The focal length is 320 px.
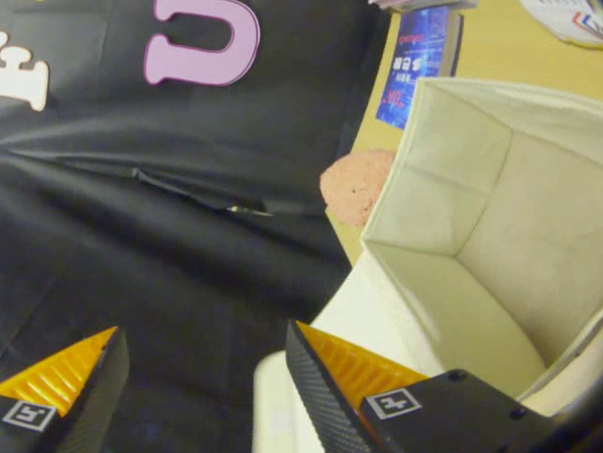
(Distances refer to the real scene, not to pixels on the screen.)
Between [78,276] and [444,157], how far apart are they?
2.572 feet

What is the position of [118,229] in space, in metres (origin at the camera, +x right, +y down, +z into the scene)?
(-0.490, 0.015, 0.767)

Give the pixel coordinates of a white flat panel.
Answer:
[279,428]

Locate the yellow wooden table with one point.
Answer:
(501, 41)

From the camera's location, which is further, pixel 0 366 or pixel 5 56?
pixel 5 56

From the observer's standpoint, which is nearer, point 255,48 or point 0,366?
point 0,366

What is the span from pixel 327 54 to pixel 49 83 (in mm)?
849

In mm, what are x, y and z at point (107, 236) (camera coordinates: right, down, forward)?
(-505, 37, 736)

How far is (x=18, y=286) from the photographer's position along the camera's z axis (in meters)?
0.52

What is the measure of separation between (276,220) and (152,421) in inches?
27.47

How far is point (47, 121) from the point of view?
0.73 meters

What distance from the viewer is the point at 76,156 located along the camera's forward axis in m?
0.81

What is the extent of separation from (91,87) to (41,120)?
23.9cm

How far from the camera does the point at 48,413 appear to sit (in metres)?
0.05

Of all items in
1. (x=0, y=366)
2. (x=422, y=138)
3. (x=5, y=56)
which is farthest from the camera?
(x=5, y=56)

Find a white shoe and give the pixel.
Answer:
(570, 12)

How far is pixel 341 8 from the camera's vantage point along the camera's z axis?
0.68m

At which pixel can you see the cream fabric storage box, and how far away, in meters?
(457, 144), 0.329 meters

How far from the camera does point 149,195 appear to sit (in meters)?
0.84

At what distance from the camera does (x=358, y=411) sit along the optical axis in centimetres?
8.2

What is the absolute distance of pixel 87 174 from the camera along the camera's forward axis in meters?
0.81

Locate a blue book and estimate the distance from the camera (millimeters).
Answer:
(418, 70), 495 millimeters
